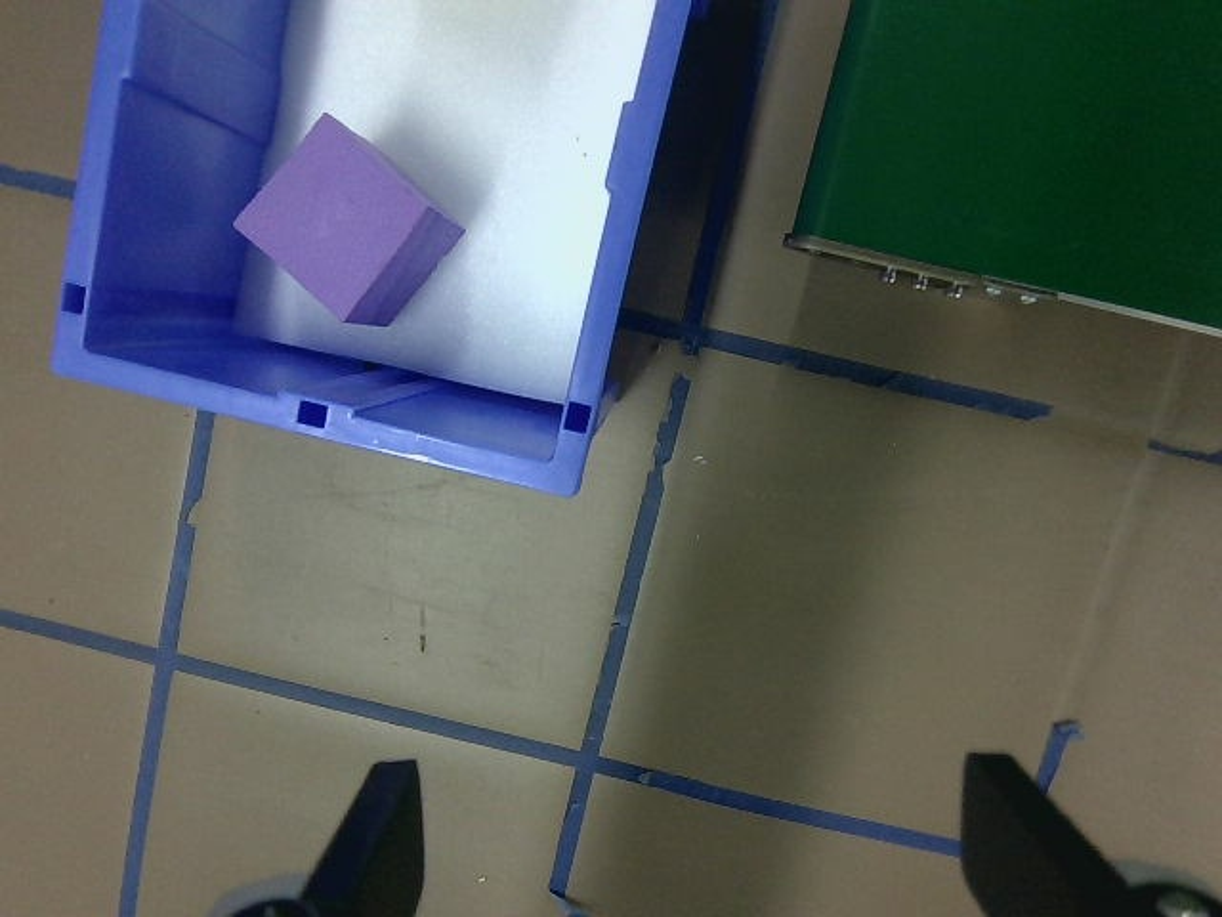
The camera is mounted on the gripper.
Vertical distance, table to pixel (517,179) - 3.3 cm
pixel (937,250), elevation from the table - 7.0 cm
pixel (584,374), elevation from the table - 13.3 cm
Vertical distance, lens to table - 44.8 cm
